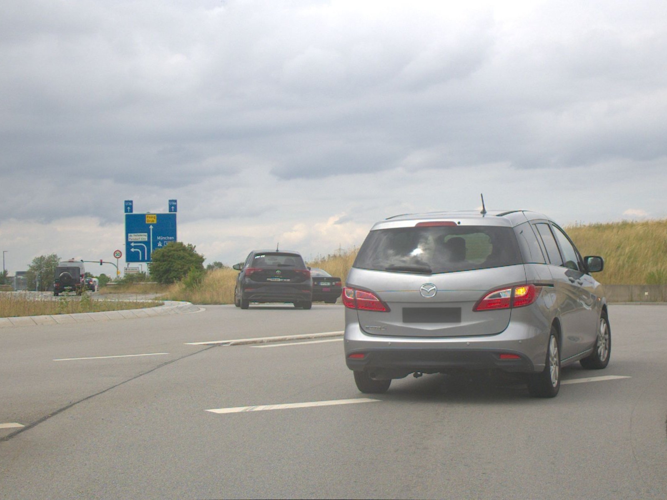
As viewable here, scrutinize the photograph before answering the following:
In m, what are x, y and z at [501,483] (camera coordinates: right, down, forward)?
(0.97, 1.34, 8.32)

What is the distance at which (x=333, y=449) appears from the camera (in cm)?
958

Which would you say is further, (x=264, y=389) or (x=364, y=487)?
(x=264, y=389)

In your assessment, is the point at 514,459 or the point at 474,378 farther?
the point at 474,378

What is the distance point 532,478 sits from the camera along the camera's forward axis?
27.7 ft

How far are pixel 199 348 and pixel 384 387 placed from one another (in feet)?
23.0

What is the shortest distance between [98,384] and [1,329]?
408 inches

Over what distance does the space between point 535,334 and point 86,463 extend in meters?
3.95

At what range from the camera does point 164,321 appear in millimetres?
25990

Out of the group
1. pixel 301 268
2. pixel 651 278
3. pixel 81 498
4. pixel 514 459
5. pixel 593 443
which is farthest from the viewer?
pixel 651 278

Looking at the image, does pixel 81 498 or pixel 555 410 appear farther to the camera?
pixel 555 410

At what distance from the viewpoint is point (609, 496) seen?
7.95 meters

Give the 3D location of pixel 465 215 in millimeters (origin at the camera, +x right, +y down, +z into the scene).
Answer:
(1078, -280, 11709)

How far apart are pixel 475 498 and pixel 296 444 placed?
2.10 meters

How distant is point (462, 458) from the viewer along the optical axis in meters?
9.08

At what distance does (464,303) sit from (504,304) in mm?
315

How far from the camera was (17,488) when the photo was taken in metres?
8.07

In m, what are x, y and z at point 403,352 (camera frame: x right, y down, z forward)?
(0.56, 0.81, 11.37)

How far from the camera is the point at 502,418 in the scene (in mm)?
10970

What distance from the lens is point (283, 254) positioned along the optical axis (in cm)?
3343

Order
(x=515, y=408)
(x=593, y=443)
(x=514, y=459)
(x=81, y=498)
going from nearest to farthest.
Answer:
1. (x=81, y=498)
2. (x=514, y=459)
3. (x=593, y=443)
4. (x=515, y=408)

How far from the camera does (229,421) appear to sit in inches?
425

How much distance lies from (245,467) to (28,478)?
1.31m
